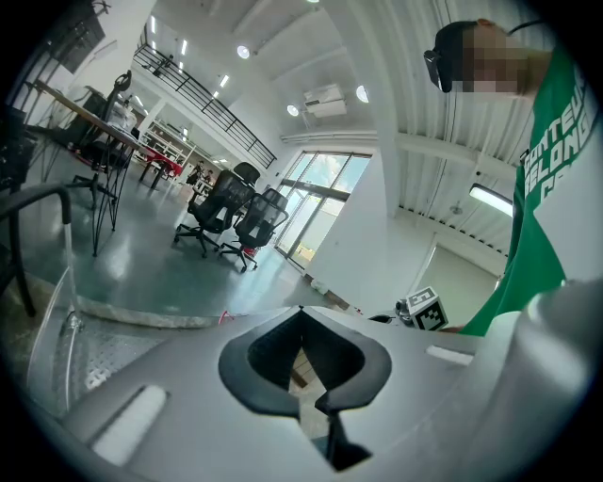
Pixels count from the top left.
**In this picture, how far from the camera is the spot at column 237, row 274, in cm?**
approx. 165.2 centimetres

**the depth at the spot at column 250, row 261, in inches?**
approx. 92.1 inches

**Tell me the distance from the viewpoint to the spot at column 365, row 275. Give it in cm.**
approx. 284.7 centimetres

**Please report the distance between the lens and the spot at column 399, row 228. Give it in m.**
approx. 2.739 metres

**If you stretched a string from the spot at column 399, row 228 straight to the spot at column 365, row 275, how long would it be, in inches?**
approx. 50.6 inches

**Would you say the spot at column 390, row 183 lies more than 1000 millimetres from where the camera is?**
yes

